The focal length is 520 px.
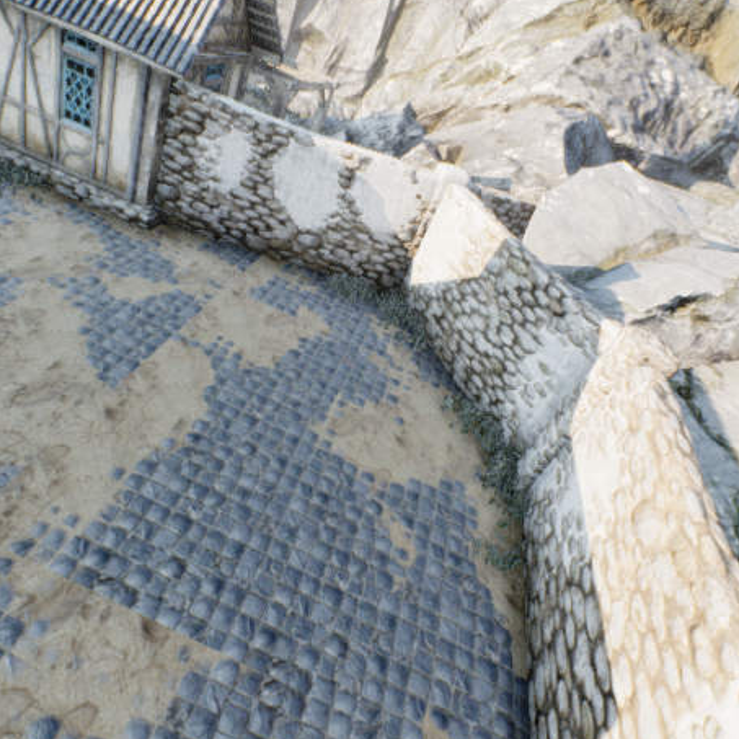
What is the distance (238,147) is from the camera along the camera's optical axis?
10429mm

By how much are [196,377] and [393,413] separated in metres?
3.43

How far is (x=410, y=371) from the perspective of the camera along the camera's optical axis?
10.6 m

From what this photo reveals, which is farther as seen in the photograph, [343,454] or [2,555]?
[343,454]

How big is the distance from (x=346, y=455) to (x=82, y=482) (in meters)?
3.63

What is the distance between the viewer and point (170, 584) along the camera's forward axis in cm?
579

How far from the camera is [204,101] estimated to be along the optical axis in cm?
984

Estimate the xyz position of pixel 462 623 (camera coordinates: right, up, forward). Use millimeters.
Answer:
(1137, -3121, 6790)

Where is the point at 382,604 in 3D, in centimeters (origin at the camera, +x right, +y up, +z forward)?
(14, -281, 658)

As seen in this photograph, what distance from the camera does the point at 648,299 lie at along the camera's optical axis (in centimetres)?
862

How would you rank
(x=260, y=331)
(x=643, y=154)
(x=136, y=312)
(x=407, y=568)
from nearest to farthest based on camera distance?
(x=407, y=568) → (x=136, y=312) → (x=260, y=331) → (x=643, y=154)

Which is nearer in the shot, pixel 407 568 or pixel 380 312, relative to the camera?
pixel 407 568

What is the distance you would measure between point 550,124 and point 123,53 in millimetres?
12162

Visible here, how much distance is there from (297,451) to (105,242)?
6062 mm

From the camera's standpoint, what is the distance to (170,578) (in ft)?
19.2

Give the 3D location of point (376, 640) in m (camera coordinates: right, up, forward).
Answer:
(0.06, -3.05, 6.22)

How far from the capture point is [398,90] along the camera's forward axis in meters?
30.5

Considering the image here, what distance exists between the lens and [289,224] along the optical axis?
1156cm

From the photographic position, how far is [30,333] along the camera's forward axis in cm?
765

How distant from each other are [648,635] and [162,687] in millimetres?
4506

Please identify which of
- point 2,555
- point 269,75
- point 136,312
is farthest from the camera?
point 269,75

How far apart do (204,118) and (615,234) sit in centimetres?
896
